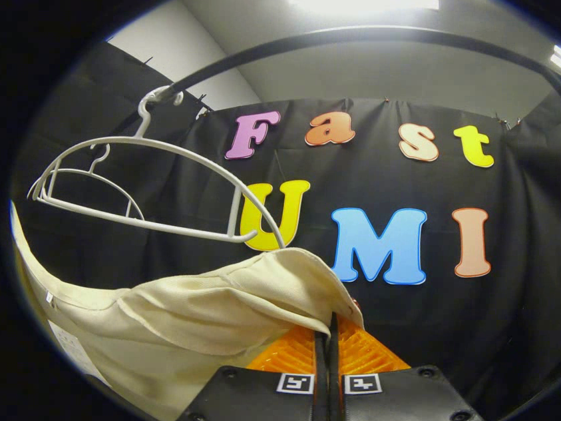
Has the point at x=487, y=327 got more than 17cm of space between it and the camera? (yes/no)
yes
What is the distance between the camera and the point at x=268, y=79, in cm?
The depth is 227.1cm.
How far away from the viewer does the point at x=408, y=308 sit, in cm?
I'd say 52.8cm.
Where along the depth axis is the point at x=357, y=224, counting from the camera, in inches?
Approximately 27.3in.
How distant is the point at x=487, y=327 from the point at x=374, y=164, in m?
roughly 0.876m
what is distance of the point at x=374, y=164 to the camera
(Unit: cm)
Close to 75.9cm.
